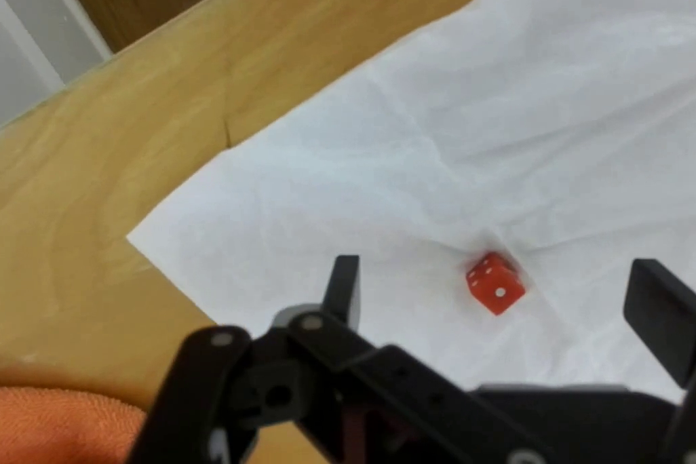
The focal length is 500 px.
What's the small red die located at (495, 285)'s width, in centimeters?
1.8 cm
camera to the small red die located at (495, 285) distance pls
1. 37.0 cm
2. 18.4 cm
2.
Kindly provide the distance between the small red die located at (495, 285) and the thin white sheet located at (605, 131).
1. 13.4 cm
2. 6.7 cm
2.
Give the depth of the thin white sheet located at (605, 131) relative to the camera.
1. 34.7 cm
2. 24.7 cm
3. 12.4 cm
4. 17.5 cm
4.
